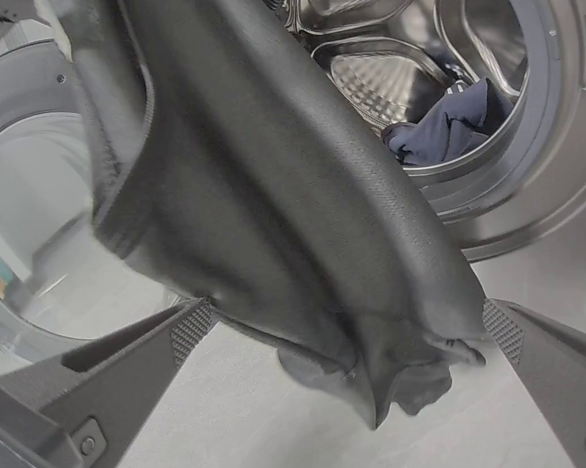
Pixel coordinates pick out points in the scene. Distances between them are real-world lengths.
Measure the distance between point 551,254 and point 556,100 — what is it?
0.17 meters

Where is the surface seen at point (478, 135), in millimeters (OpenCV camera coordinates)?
(221, -109, 294)

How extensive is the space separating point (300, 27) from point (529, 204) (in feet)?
1.73

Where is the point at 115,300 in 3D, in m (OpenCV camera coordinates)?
(-0.770, 0.322, 1.239)

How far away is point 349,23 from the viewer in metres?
0.43

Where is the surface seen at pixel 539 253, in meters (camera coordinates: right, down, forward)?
(0.248, 0.035, 0.243)

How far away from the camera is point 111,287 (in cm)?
131.6

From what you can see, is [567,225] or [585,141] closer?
[585,141]

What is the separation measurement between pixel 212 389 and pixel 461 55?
0.85 metres

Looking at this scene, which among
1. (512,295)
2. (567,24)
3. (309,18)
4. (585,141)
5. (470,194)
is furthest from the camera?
(309,18)

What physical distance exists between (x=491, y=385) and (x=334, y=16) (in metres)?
0.69

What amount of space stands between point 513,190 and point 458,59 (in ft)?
0.97

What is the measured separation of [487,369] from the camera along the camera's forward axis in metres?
0.41

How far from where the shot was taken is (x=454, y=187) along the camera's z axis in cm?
26.9

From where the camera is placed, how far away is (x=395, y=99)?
516 millimetres

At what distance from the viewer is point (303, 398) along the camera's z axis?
55.5cm

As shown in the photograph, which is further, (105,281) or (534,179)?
(105,281)

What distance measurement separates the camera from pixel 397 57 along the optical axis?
1.434 ft

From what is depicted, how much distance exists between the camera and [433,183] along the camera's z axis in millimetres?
315

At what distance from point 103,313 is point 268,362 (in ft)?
3.11

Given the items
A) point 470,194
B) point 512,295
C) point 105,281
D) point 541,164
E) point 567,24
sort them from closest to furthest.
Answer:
point 567,24
point 541,164
point 470,194
point 512,295
point 105,281

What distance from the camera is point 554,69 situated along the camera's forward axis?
12.7 cm
